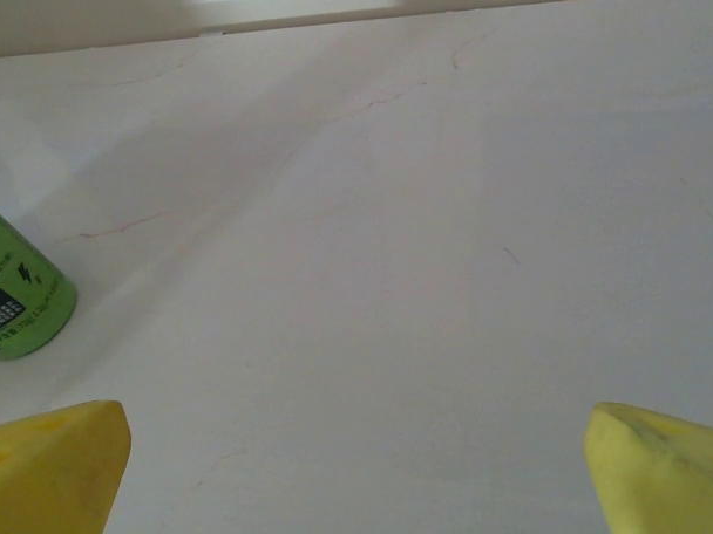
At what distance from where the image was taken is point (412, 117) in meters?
0.283

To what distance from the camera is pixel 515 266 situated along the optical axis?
0.206 metres

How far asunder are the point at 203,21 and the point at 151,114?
0.458 feet

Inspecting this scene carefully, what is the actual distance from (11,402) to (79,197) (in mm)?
134

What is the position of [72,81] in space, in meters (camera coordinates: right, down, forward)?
(-0.243, -0.159, 0.384)

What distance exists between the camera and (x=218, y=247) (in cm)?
23.8

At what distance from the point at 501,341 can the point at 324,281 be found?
3.23 inches

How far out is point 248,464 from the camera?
6.64 inches

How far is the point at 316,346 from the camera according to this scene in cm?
19.5

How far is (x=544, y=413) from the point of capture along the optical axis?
0.166 m

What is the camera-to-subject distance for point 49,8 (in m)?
0.418

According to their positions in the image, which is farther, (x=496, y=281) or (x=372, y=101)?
(x=372, y=101)

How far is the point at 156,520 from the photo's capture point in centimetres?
16.0

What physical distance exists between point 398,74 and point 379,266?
0.166 m

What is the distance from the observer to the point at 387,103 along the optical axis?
0.973ft

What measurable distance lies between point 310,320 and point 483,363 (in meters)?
0.075

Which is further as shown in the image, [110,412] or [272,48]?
[272,48]

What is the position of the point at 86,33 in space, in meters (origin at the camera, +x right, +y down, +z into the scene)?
(-0.260, -0.225, 0.433)

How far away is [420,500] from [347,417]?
0.126 ft

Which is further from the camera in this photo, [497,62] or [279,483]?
[497,62]

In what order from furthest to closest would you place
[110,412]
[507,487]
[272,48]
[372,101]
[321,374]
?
1. [272,48]
2. [372,101]
3. [321,374]
4. [507,487]
5. [110,412]

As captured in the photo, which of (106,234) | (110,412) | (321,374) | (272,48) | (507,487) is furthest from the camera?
(272,48)

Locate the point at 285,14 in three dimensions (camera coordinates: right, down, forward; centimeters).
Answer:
(-6.2, -22.2, 39.9)
